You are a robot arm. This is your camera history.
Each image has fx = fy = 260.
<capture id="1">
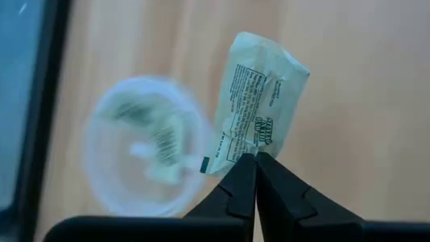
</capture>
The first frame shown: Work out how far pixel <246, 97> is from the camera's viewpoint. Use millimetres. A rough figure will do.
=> The depth is 108 mm.
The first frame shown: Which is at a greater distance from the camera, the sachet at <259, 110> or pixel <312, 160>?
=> Probably pixel <312, 160>.
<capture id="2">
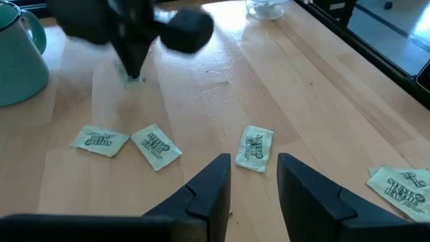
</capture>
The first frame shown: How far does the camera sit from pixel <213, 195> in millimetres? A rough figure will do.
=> Roughly 70 mm from the viewpoint.
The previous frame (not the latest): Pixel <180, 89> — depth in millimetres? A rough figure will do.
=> I'd estimate 245 mm.
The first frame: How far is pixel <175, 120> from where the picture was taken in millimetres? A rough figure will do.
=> The camera is 217 mm from pixel <175, 120>.
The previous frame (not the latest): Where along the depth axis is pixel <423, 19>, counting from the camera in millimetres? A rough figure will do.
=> Approximately 176 mm.
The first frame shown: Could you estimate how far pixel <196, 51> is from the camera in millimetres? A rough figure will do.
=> It's roughly 241 mm from the lens.
